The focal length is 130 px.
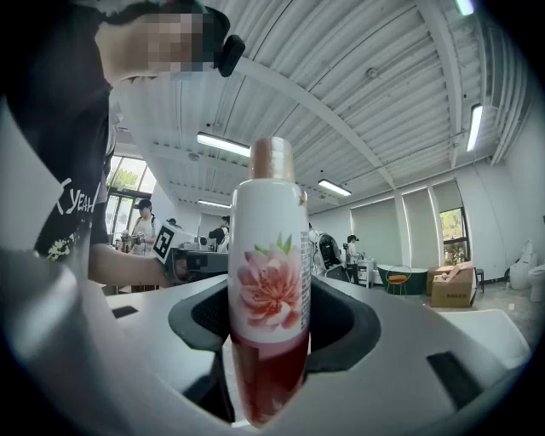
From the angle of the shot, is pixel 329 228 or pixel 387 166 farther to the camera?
pixel 329 228

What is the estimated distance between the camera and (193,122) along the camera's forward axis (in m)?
1.527

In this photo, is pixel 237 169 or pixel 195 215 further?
pixel 195 215

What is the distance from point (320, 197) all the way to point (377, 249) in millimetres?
2541

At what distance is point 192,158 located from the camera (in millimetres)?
1890

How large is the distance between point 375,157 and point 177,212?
6.363 metres

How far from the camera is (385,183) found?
10.350 ft

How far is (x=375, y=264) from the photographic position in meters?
3.256

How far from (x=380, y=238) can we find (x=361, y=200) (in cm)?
141.2

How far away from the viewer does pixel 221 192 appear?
4.152 metres

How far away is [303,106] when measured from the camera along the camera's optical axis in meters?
1.402

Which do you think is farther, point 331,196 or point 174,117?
point 331,196

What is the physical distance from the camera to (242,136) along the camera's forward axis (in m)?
1.934

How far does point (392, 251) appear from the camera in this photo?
3025 millimetres

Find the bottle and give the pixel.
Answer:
(267, 280)

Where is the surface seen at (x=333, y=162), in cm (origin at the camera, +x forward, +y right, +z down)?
(260.3, 132.1, -122.6)

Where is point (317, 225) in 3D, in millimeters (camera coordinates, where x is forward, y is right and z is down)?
(5121, 1764, 337)

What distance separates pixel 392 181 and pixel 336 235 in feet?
8.421
